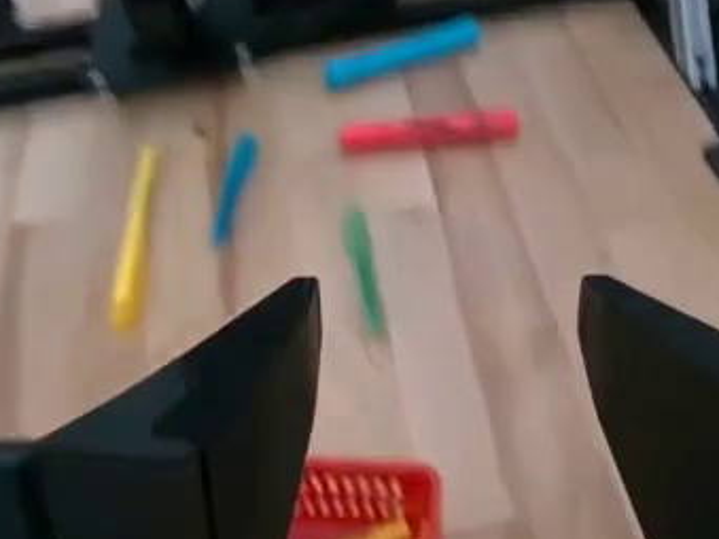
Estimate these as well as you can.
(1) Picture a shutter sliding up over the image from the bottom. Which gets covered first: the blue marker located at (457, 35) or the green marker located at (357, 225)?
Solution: The green marker.
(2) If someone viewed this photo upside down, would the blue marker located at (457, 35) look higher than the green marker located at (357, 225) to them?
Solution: No.
